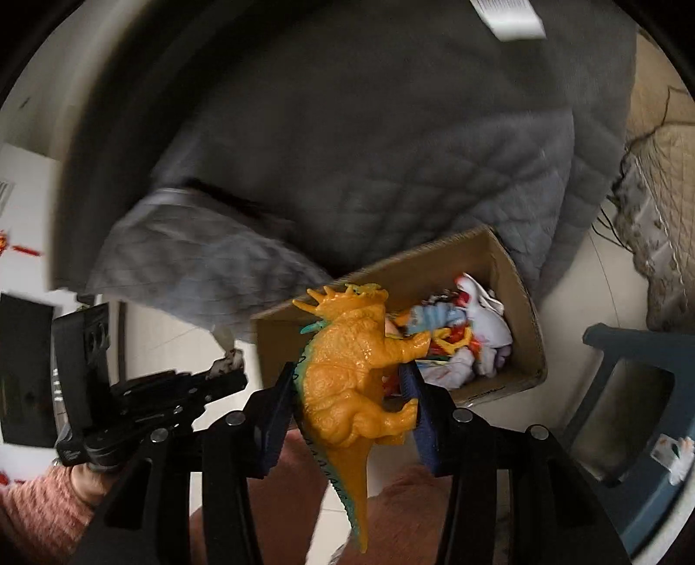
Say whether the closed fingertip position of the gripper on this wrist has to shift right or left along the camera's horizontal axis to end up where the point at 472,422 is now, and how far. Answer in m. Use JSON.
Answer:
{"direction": "right", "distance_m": 0.035}

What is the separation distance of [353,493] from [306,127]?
200mm

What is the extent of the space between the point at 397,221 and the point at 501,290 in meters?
0.215

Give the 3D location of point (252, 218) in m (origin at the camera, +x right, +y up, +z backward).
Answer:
(-0.089, 0.076, -0.224)

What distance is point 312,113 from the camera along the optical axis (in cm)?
13.6

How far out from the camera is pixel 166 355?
4.469ft

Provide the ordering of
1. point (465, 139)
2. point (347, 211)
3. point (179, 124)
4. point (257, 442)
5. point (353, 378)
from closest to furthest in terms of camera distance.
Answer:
point (257, 442) → point (353, 378) → point (179, 124) → point (465, 139) → point (347, 211)

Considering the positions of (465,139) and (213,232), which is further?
(213,232)

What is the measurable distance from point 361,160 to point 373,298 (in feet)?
0.447

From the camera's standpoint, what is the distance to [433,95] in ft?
0.421

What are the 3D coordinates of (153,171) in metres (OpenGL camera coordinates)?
(-0.139, 0.092, -0.133)

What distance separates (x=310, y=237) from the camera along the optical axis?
0.938ft

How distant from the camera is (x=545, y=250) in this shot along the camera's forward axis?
25.8 centimetres

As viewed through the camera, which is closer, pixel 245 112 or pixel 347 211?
pixel 245 112

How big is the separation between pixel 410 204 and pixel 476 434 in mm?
239

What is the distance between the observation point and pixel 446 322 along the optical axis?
470 millimetres

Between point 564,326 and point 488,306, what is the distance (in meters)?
0.285

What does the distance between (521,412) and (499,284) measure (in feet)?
1.178

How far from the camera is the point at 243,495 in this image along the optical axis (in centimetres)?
4.5

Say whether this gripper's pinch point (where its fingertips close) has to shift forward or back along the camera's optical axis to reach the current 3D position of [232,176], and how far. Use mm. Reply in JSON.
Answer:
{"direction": "forward", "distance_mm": 40}

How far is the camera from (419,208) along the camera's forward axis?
0.263 metres

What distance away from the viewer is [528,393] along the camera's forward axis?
502mm

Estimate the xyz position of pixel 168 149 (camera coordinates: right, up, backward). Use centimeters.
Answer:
(-12.0, 10.0, -12.4)

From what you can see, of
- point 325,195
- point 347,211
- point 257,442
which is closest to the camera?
point 257,442

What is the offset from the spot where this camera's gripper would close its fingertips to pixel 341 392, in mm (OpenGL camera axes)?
(-4, 6, 42)

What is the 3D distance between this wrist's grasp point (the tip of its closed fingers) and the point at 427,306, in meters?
0.393

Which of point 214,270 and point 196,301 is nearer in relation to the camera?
point 214,270
